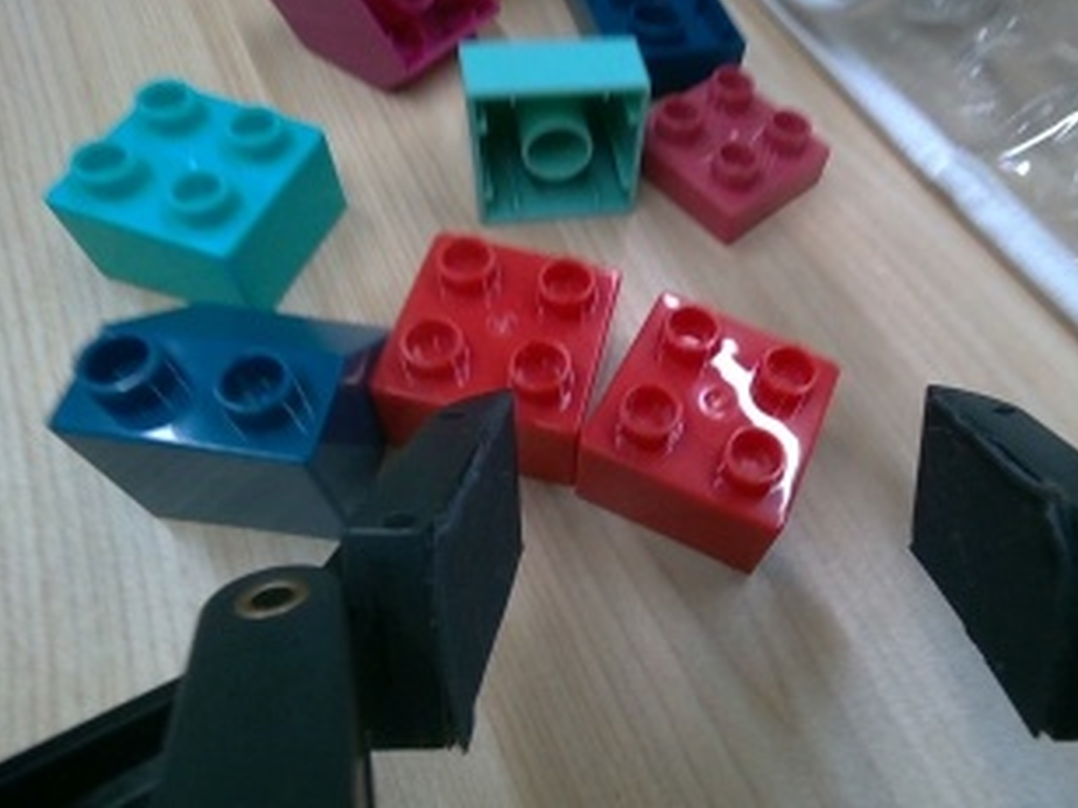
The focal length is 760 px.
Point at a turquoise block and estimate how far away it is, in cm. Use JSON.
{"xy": [197, 201], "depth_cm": 12.3}
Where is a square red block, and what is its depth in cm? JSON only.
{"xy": [705, 417], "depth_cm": 11.4}
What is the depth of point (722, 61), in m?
0.170
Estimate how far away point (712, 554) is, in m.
0.121
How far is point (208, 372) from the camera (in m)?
0.096
